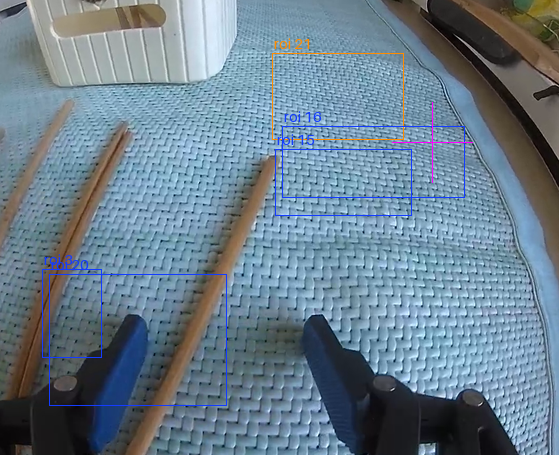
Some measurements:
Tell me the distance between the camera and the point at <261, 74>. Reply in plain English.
Its depth is about 23.4 centimeters.
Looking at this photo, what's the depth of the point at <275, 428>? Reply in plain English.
Roughly 10.0 centimeters.
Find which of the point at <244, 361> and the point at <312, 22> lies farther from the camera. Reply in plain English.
the point at <312, 22>
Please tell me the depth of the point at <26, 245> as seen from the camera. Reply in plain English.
Approximately 12.6 centimeters.
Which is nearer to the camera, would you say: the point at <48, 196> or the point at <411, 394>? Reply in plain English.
Pretty sure it's the point at <411, 394>.
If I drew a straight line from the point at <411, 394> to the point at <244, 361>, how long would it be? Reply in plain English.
Roughly 6.5 centimeters in a straight line.
